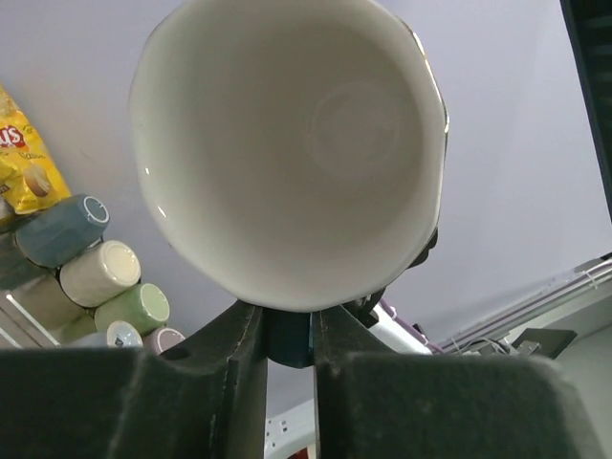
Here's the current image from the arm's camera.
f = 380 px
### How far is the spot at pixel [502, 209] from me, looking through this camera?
About 77.1 cm.

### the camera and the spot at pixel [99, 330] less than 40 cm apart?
Nope.

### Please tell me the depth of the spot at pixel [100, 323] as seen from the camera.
About 60.7 cm.

